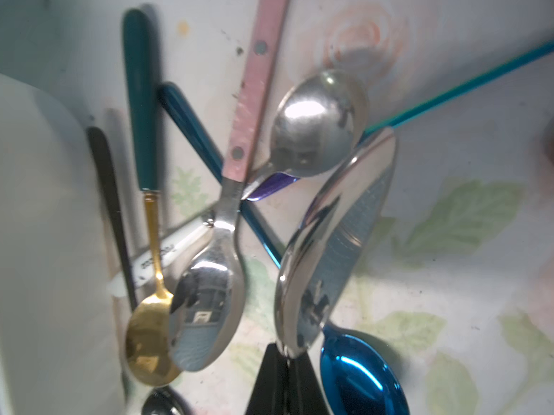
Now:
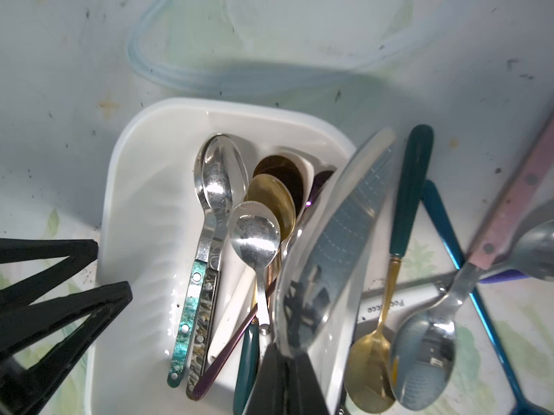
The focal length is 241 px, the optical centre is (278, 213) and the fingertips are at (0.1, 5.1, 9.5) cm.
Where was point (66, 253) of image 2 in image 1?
out of view
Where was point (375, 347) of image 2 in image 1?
[160, 309]
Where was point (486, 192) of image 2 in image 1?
[233, 83]
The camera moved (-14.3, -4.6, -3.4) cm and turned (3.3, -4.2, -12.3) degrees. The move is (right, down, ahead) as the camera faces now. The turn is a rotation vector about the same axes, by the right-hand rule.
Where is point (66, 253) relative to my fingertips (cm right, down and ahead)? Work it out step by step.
In image 1: out of view, so can't triangulate
Depth by eye ≈ 18.0 cm
Right of the camera ≈ -16.0 cm
Down from the camera ≈ 2.8 cm
From the fingertips = (right, down, depth) − fingertips = (-16.0, 2.8, 18.0) − (0.1, 5.1, 9.5) = (-16.1, -2.3, 8.5) cm
Between the fingers? no
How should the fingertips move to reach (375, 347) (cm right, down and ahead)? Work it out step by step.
In image 1: (160, 309)
Lens distortion: small
With the camera's turn undone = (160, 309) rotated by (-3.3, 4.2, 12.3) degrees = (160, 296)
Disparity in x = 160 − 375 = -215 px
Pixels from centre = 160 − 278 = -118 px
Depth = (focal length × move right − pixels from centre × move ahead) ÷ disparity = (241 × (-14.3) − (-118) × (-3.4)) ÷ (-215) = (-3446.3 − 401.2) ÷ (-215) = -3847.5 ÷ (-215) = 17.9 cm
Right of the camera ≈ 7.2 cm
Down from the camera ≈ 9.4 cm
From the fingertips = (right, down, depth) − fingertips = (7.2, 9.4, 17.9) − (0.1, 5.1, 9.5) = (7.1, 4.3, 8.4) cm
Between the fingers? no
